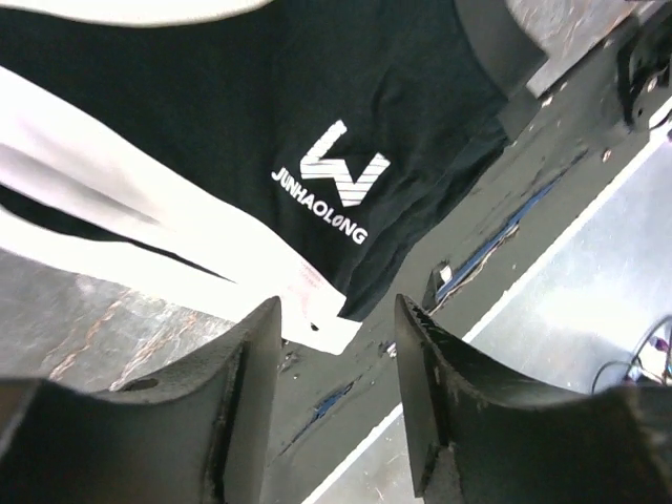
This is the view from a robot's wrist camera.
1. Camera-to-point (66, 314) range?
around 6.3 inches
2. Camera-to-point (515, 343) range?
around 13.8 inches
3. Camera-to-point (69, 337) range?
around 6.4 inches
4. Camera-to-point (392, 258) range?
around 9.1 inches
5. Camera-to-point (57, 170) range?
around 5.4 inches
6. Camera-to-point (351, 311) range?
around 8.4 inches
